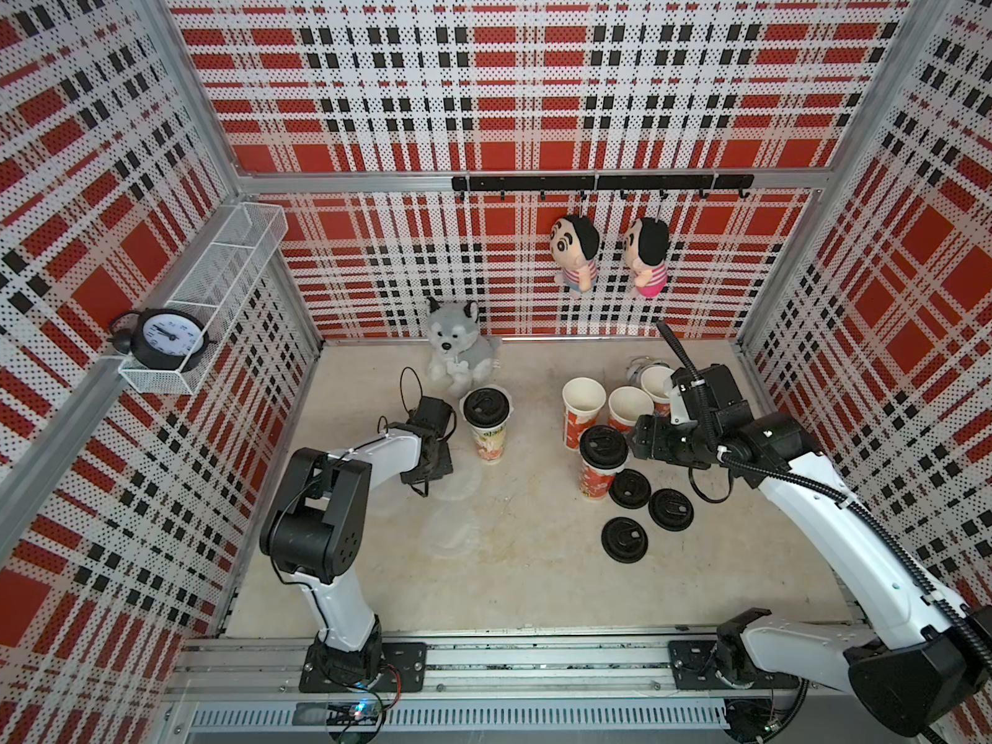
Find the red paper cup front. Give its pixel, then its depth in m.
(594, 482), 0.868 m
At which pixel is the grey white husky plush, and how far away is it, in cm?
(461, 354), 104.4 cm
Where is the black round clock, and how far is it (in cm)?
(165, 340), 65.3 cm
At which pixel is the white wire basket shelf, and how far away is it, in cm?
(178, 349), 65.4 cm
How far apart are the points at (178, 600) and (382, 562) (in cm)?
33.1
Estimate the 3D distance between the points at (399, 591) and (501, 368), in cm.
57.2
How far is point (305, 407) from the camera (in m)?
1.102
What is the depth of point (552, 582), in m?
0.853
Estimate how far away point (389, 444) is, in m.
0.640
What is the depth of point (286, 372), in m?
1.139
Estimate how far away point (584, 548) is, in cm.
88.2
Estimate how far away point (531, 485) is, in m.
0.972
